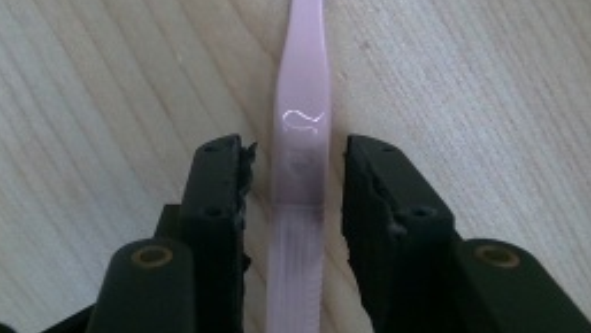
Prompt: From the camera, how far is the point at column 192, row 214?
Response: 7.2 centimetres.

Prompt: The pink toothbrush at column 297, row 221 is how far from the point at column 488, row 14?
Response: 6.2 centimetres.

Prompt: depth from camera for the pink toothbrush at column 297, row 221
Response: 11.4 centimetres.

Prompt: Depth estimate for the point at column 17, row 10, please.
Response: 10.9 centimetres.

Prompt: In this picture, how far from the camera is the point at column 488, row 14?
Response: 11.1 centimetres.

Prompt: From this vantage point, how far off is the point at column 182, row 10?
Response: 11.0 centimetres.

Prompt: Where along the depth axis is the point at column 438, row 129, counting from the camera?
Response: 11.6 centimetres.

